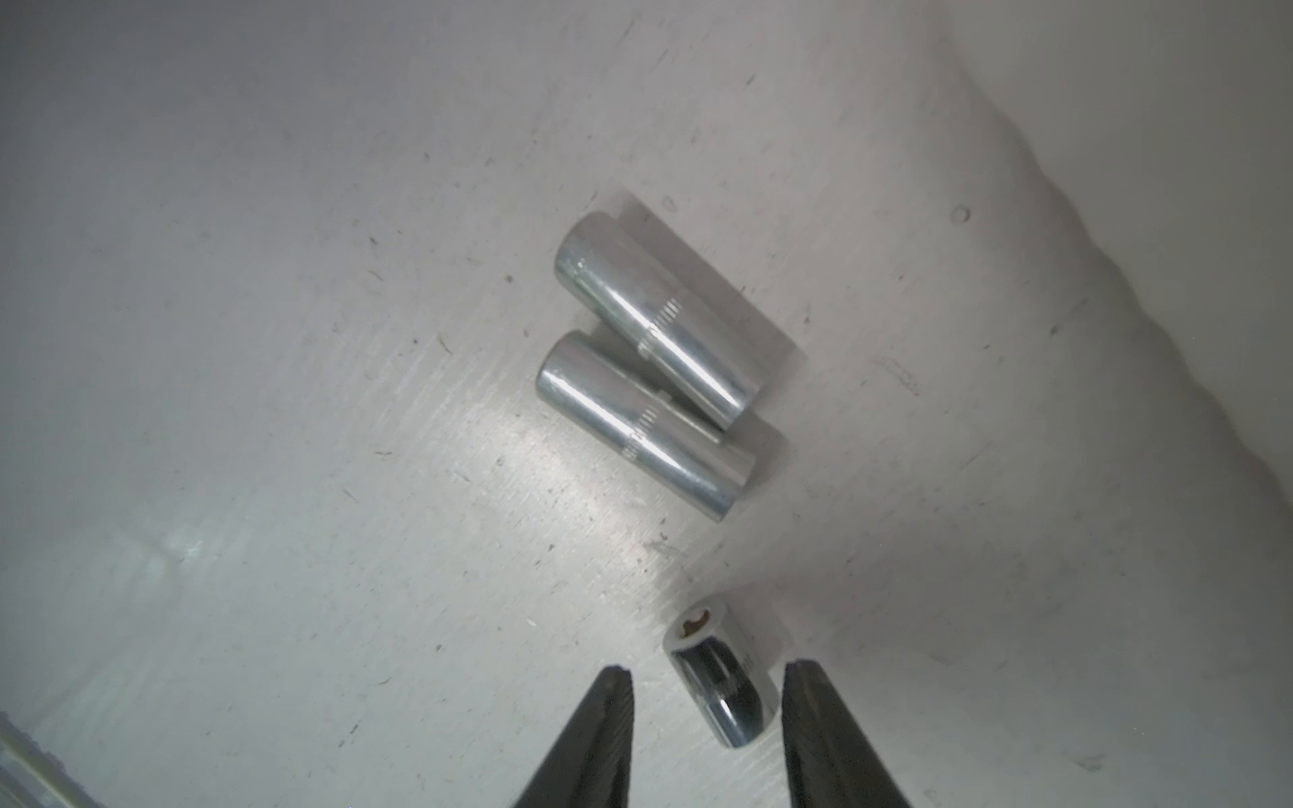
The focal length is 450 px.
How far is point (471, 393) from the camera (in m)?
0.110
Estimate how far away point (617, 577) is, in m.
0.115
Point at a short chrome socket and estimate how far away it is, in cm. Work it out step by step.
Pixel: (725, 682)
Edge pixels: (687, 692), (756, 655)
Size in the image = sqrt((756 - 687)^2 + (692 - 655)^2) = 78 px
True size: about 1.8 cm
Distance = focal length * true size / size in the image = 450 * 1.8 / 78 = 10.4 cm
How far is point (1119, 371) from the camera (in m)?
0.094
